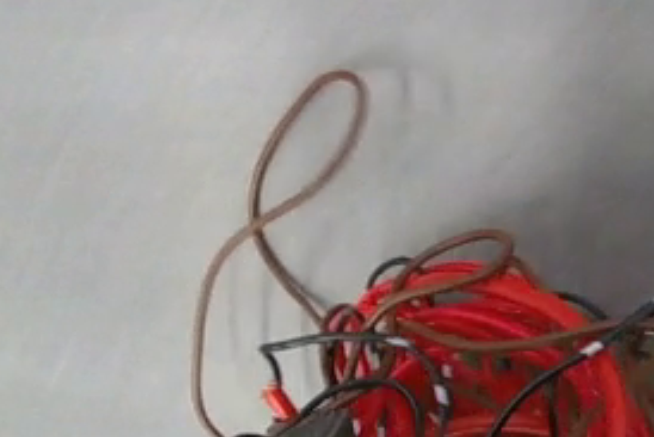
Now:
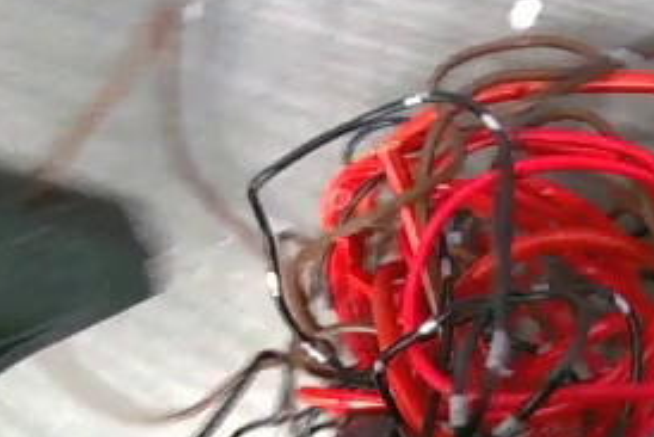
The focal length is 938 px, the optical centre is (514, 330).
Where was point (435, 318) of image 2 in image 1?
moved
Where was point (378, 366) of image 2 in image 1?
moved
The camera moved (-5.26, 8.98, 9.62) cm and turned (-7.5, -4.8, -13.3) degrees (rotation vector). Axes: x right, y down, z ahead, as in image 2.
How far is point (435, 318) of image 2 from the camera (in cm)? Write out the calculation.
Match in image 1: it moved, so can't triangulate
Depth by eye: about 13.2 cm
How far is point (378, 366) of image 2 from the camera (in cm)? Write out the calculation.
Match in image 1: it moved, so can't triangulate
Depth by eye: about 13.4 cm
